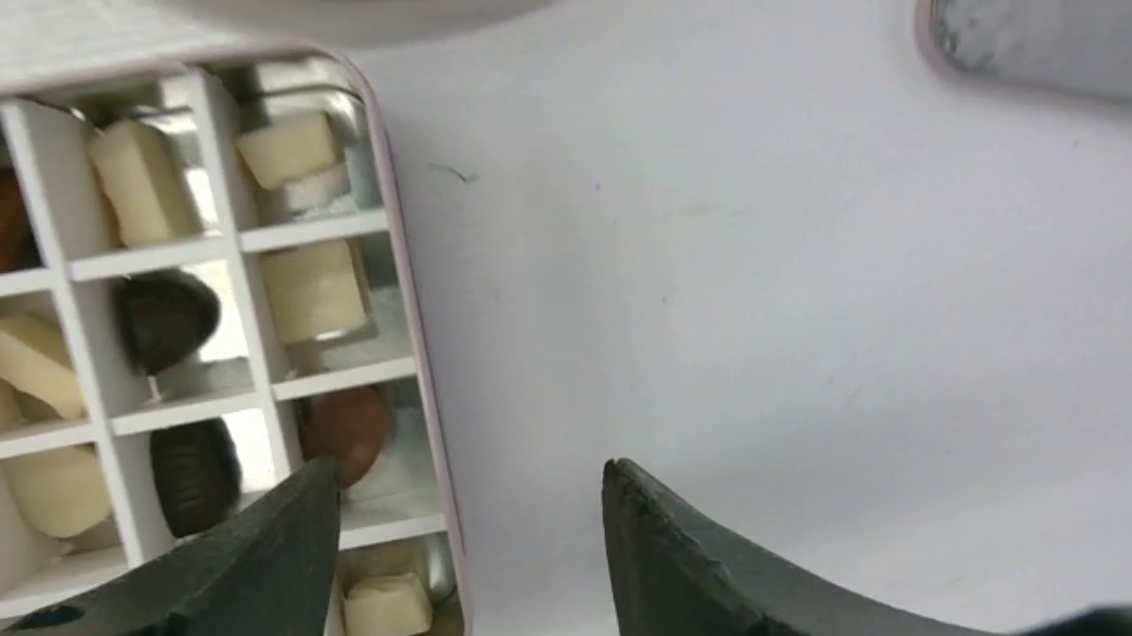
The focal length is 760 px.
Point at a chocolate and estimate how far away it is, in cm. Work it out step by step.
Location: (193, 454)
Edge pixels: (157, 486), (239, 469)
Apparent span = sqrt((239 - 157)^2 + (486 - 469)^2) = 84 px
True span ≈ 2.7 cm
Depth = focal length * true span / apparent span = 760 * 2.7 / 84 = 24.4 cm
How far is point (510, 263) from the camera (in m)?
0.26
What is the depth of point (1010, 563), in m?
0.29
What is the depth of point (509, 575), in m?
0.28
